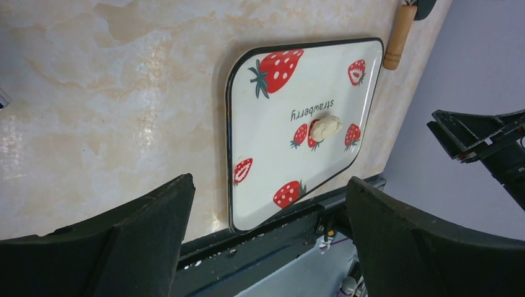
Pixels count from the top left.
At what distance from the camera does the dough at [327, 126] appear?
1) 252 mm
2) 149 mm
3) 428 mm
3)
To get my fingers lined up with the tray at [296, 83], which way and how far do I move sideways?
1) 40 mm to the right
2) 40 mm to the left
1)
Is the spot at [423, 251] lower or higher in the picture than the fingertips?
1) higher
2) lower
2)
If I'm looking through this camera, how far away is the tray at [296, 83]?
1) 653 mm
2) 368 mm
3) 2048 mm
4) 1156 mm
2)
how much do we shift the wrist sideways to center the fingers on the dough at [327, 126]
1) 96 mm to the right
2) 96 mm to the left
1)
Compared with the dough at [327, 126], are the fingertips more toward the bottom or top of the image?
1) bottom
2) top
1)
